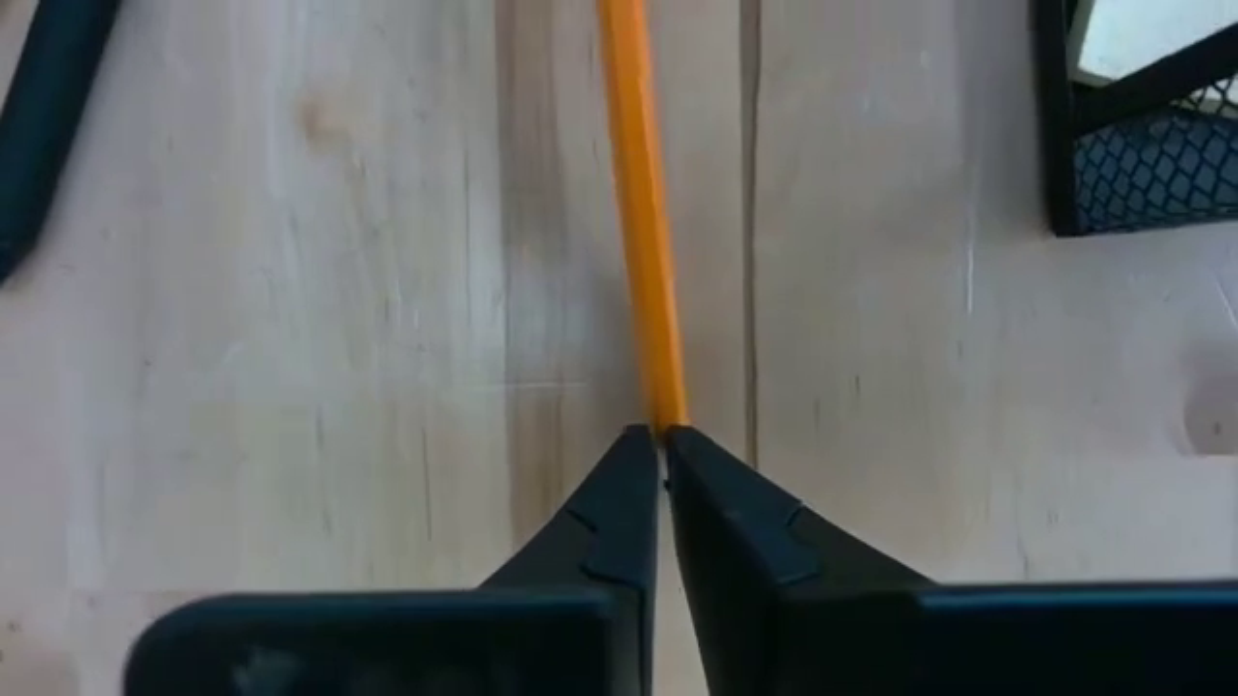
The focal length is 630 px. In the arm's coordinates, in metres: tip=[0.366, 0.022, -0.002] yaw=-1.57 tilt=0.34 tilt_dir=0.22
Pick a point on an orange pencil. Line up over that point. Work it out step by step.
Orange pencil: at (639, 215)
Going straight down, the gripper lands at: (676, 448)
Gap right in the image ≈ -0.006 m
Gap up in the image ≈ 0.041 m
Image right, in the arm's axes = (cos(yaw), sin(yaw)) = (cos(-1.57), sin(-1.57)) = (0.001, -1.000)
Image up, in the arm's axes = (-sin(yaw), cos(yaw)) = (1.000, 0.001)
Move = gap right · image right + gap up · image up = -0.006 · (0.001, -1.000) + 0.041 · (1.000, 0.001) = (0.041, 0.006) m
Target = tip + move = (0.366, 0.022) + (0.041, 0.006) = (0.407, 0.028) m
Length of the move = √(0.041² + 0.006²) = 0.041 m
Already lined up (within 0.02 m)? 0.041 ≥ 0.02, so no
